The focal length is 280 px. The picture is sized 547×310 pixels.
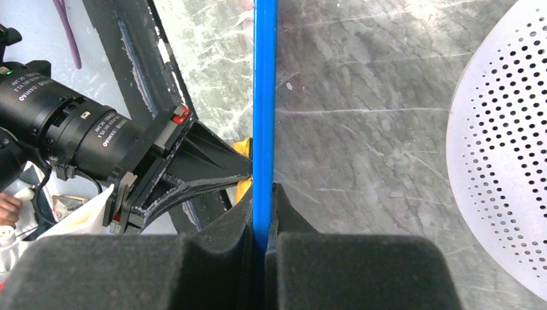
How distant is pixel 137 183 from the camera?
197 mm

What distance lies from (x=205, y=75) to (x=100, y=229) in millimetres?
203

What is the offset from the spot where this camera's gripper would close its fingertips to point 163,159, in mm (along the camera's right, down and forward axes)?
(-83, -14, 67)

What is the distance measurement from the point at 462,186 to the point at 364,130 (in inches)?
3.96

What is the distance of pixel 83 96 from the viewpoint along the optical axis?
0.215 meters

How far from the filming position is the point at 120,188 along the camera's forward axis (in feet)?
0.599

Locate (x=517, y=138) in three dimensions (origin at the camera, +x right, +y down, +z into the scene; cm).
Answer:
(12.2, -0.8, 14.1)

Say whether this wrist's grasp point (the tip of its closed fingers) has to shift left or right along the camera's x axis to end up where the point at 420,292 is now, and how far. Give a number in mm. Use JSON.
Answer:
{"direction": "right", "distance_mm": 21}

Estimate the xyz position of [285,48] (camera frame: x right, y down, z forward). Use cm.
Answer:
(0.7, -10.1, 26.9)

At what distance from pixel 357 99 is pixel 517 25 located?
0.121 metres

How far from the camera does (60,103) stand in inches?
7.83

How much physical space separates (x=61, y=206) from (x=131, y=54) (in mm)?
428

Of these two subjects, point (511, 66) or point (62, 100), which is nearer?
point (511, 66)

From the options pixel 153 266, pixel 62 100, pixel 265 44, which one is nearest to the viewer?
pixel 153 266

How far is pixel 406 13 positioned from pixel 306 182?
17.1cm

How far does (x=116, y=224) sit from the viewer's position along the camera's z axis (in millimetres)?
210

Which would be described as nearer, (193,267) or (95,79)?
(193,267)

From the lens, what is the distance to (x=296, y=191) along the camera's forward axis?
29.6cm

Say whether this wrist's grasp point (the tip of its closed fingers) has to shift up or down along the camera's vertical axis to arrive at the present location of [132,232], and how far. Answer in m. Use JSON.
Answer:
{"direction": "down", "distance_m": 0.043}

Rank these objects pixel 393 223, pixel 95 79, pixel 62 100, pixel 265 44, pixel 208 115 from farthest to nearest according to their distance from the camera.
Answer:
pixel 95 79
pixel 208 115
pixel 393 223
pixel 62 100
pixel 265 44

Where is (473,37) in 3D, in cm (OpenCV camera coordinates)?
(13.6, -8.1, 19.4)

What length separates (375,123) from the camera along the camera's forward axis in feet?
0.788

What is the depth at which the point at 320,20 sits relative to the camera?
0.808 feet

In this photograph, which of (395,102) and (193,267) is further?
(395,102)

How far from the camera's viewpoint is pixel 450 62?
204 mm

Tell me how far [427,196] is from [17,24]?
30.44 inches

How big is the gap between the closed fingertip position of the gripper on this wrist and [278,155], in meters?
0.150
